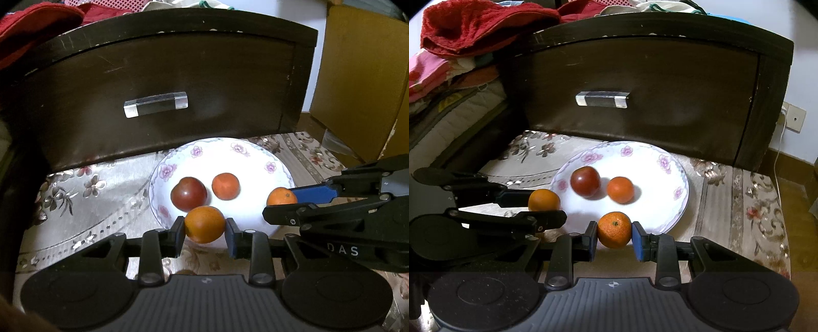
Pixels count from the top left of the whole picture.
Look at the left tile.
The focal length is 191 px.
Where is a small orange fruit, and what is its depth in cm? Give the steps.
Position in the image: (225, 185)
Edges: (222, 173), (229, 200)
Apparent size = sqrt((229 - 222)^2 + (200 - 173)^2) = 28 px
Actual size ≈ 3.5 cm
Depth = focal length * actual size / apparent size = 191 * 3.5 / 28 = 23.9 cm
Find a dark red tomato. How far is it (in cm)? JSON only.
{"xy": [188, 194], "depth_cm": 21.1}
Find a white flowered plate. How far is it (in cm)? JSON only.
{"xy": [255, 153], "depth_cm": 27.8}
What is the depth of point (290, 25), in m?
0.20
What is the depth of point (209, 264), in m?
0.19
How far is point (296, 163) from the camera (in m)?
0.30
